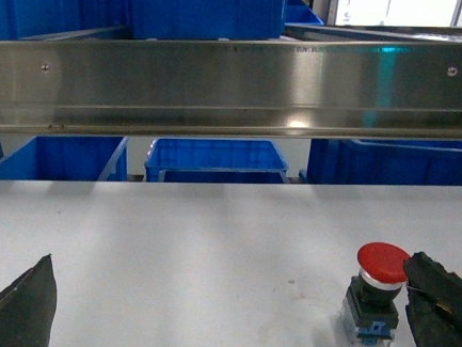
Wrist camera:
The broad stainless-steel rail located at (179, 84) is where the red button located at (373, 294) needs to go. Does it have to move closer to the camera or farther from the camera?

farther

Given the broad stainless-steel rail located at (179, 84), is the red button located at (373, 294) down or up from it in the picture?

down

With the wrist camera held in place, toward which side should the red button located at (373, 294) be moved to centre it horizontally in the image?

left

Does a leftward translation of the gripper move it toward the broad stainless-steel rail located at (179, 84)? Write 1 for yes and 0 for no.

1

